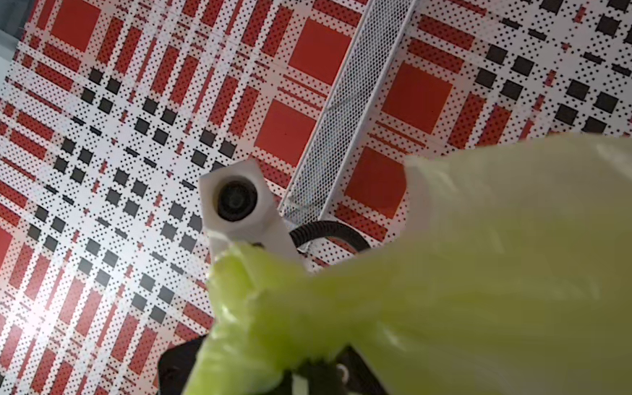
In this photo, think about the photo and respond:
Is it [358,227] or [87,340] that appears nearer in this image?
[358,227]

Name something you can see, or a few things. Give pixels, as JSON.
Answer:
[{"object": "knot", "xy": [266, 314]}]

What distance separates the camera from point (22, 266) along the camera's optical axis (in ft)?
2.609

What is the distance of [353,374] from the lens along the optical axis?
0.389ft

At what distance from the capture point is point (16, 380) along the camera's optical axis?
0.821 meters

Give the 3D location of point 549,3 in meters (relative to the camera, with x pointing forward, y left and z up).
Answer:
(0.590, -0.289, 0.226)

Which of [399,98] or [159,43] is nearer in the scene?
[399,98]

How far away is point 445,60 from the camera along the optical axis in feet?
2.041

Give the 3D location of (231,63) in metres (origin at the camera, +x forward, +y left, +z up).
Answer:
(0.681, 0.123, 0.183)

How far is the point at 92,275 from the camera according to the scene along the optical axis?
768mm

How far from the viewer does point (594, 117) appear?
59.6 cm

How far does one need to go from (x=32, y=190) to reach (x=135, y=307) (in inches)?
9.89

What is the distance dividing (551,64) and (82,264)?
725mm

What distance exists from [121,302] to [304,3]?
50.3 cm

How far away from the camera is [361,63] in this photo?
61.0 cm

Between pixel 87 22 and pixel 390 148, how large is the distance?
1.652 feet

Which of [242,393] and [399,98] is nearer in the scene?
[242,393]

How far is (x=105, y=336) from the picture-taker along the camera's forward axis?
774mm
